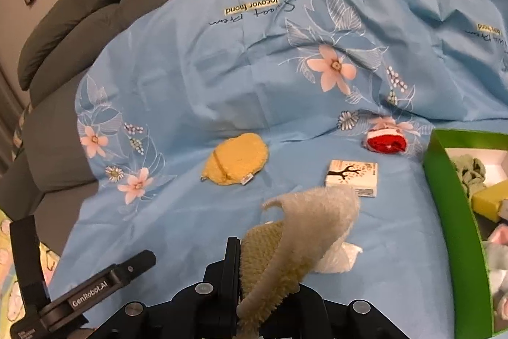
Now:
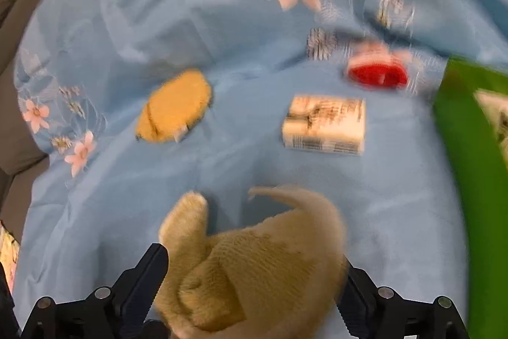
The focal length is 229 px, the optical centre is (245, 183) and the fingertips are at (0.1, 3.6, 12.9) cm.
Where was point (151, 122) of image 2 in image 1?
[221, 168]
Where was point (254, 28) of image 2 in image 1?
[301, 104]
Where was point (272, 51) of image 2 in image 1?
[312, 123]
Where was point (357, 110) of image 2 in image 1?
[373, 169]
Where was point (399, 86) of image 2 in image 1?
[401, 150]
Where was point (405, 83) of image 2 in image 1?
[405, 148]
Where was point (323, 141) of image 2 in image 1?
[351, 188]
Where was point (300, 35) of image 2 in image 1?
[333, 113]
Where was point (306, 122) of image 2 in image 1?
[341, 177]
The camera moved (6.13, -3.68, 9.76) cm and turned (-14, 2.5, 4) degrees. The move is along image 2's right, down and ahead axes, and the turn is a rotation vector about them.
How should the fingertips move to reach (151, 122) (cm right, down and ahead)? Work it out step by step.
In image 1: (221, 168)
Lens distortion: too large to triangulate
Depth by eye ≈ 28.5 cm
Right of the camera ≈ -12.7 cm
Down from the camera ≈ -8.2 cm
From the fingertips = (right, down, depth) - fingertips = (-12.7, -8.2, 28.5) - (0.1, 3.6, 12.9) = (-12.8, -11.8, 15.6) cm
Between the fingers? no
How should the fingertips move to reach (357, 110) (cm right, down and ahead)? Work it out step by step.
In image 1: (373, 169)
Lens distortion: too large to triangulate
Depth by eye ≈ 18.3 cm
Right of the camera ≈ 10.3 cm
Down from the camera ≈ -6.6 cm
From the fingertips = (right, down, depth) - fingertips = (10.3, -6.6, 18.3) - (0.1, 3.6, 12.9) = (10.2, -10.2, 5.4) cm
Between the fingers? no
